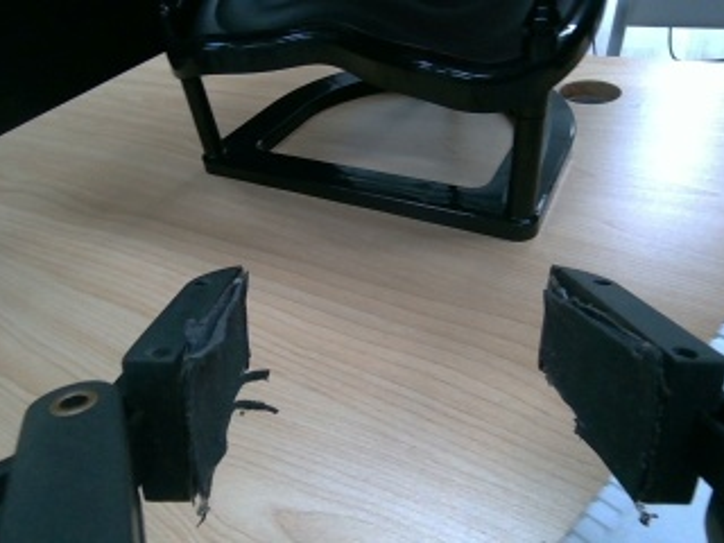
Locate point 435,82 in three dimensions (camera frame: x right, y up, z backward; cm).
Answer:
(3.7, 9.5, -24.6)

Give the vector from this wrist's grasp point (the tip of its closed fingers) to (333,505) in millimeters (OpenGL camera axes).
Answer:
(-18, -86, -84)

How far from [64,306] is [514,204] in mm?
283

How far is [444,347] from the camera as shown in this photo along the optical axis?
0.248m

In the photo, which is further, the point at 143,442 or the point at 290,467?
the point at 290,467

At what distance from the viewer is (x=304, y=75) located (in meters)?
0.531

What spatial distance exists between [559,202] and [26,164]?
47.2 centimetres

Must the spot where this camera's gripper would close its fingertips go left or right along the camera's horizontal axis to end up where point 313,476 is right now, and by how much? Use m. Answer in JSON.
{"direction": "left", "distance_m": 0.027}

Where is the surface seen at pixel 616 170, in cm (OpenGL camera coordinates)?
(17.5, 6.9, -34.1)

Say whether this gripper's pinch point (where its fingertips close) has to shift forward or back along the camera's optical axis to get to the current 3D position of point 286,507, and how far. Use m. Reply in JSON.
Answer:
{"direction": "forward", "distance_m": 0.086}

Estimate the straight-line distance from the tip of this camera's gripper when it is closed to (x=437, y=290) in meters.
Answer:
0.168

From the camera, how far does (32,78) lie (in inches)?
25.26

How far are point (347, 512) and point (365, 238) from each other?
0.557ft

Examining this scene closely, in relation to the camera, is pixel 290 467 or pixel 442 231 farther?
pixel 442 231

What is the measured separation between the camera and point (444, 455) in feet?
0.679

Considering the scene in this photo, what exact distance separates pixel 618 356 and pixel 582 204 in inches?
10.50

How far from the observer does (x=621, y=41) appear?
1.550m

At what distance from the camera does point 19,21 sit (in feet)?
2.008

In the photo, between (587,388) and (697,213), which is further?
(697,213)

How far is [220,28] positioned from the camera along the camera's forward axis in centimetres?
32.6

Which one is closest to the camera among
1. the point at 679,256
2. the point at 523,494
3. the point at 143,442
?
the point at 143,442

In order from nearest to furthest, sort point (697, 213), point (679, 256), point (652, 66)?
point (679, 256)
point (697, 213)
point (652, 66)

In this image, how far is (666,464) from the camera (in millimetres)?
73

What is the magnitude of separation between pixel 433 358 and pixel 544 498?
78 millimetres

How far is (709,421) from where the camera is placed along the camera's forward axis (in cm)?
6.9

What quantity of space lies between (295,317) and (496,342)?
10.8 cm

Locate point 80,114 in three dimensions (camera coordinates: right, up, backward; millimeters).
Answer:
(-310, 173, -530)
